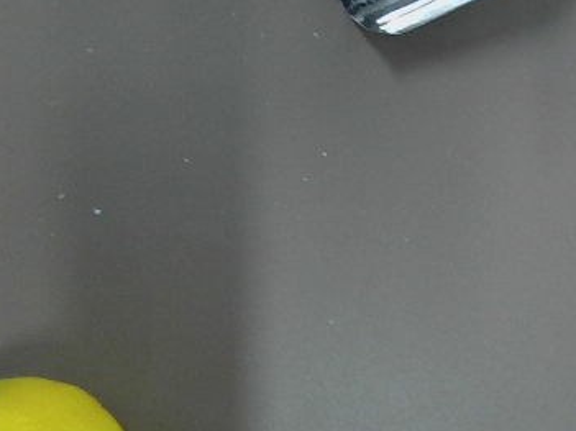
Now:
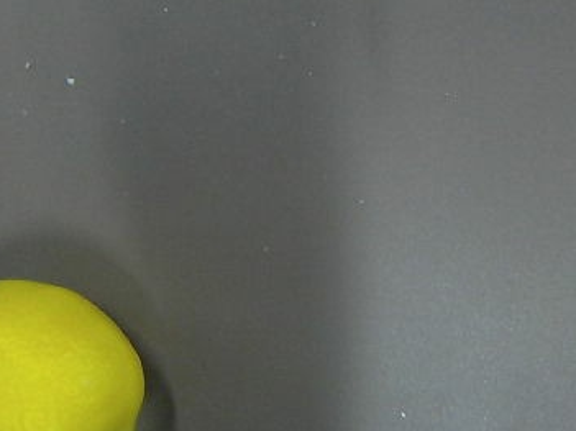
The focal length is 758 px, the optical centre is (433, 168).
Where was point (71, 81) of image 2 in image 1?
[96, 210]
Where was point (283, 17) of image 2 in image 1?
[281, 172]
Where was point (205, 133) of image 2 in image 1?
[207, 260]
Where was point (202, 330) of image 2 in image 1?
[184, 427]
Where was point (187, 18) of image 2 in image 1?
[203, 167]
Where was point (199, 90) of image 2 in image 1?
[205, 225]
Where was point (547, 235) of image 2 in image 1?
[476, 354]
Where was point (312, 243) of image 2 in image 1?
[287, 354]
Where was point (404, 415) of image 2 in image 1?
out of view
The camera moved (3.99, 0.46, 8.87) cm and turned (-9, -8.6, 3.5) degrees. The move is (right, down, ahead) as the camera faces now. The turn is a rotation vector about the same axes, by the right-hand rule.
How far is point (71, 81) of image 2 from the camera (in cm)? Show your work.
In image 1: (96, 210)
Lens distortion: small
Corrected for the turn = (96, 210) rotated by (9, 8.6, -3.5) degrees = (224, 108)
Shift in x = 224 − 71 = 153 px
Pixels from centre = 224 − 433 = -209 px
Depth = (focal length × move right − pixels from centre × move ahead) / shift = (758 × 3.99 − (-209) × 8.87) / 153 = (3024.42 − (-1853.83)) / 153 = 4878.25 / 153 = 31.9 cm
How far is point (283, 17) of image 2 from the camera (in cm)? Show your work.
In image 1: (281, 172)
Lens distortion: small
Corrected for the turn = (281, 172) rotated by (9, 8.6, -3.5) degrees = (393, 59)
Shift in x = 393 − 283 = 110 px
Pixels from centre = 393 − 433 = -40 px
Depth = (focal length × move right − pixels from centre × move ahead) / shift = (758 × 3.99 − (-40) × 8.87) / 110 = (3024.42 − (-354.8)) / 110 = 3379.22 / 110 = 30.7 cm
